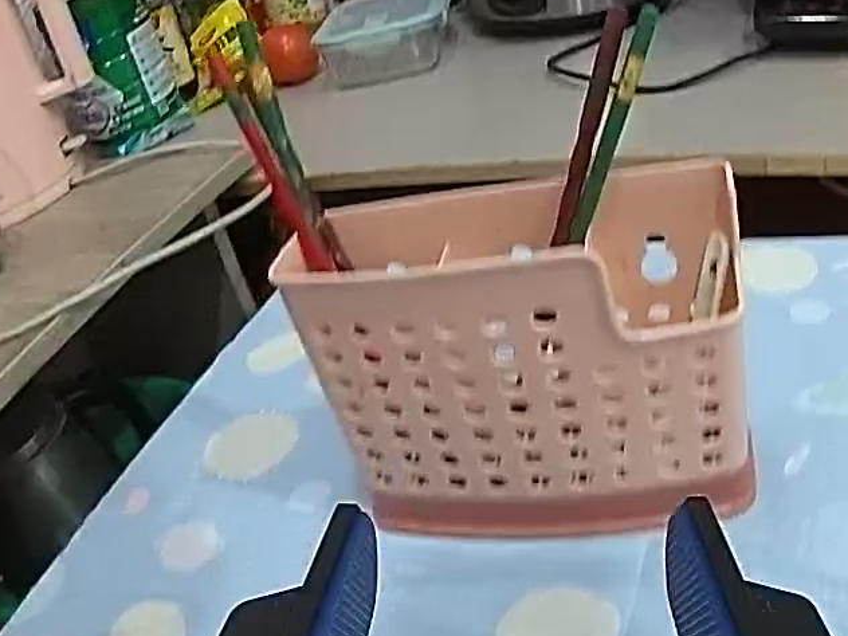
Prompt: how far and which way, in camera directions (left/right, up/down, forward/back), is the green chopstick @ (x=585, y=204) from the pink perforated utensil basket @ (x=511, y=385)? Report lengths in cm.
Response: right: 3.1 cm, then up: 7.5 cm, then forward: 0.8 cm

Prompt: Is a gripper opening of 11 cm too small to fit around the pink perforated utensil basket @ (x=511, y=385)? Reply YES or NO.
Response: YES

